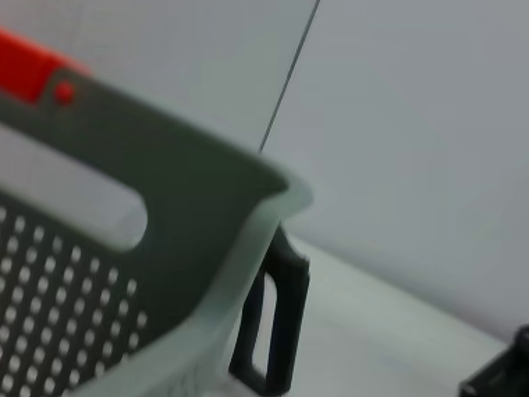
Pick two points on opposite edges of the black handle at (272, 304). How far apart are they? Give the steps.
Actual span ~ 9.9 cm
Edge pixels: (257, 393), (285, 235)
Span in the image = sqrt((285 - 257)**2 + (393 - 235)**2) = 160 px
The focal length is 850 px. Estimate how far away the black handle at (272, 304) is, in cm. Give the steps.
Depth = focal length * actual span / span in the image = 850 * 9.9 / 160 = 52.6 cm
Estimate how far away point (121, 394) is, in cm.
19.6
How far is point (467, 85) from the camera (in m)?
0.852
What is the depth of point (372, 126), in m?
0.891
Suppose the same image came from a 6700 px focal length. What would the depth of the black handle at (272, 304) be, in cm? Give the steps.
Depth = focal length * actual span / span in the image = 6700 * 9.9 / 160 = 414.6 cm
